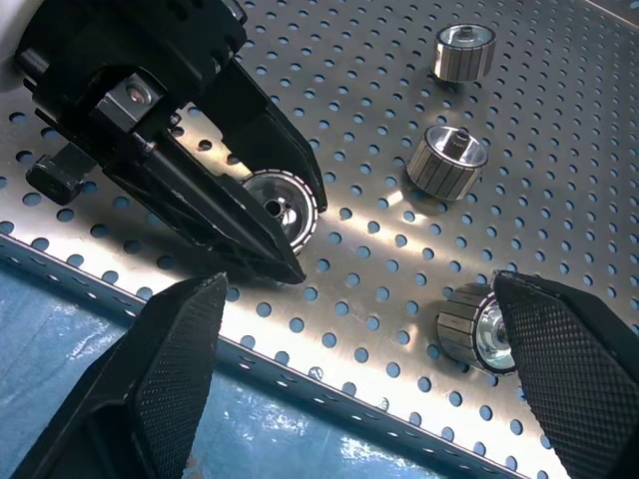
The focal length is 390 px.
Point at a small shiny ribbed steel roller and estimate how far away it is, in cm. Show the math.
Location: (449, 160)
Edges: (428, 192), (465, 132)
Span in pixels = √((465 − 428)² + (192 − 132)²) = 70 px
Physical span ≈ 3.7 cm
Distance from the camera = focal length × physical span ÷ span in pixels = 390 × 3.7 ÷ 70 = 20.6 cm
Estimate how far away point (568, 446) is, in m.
0.074
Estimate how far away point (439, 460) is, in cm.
17.5
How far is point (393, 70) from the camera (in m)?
0.255
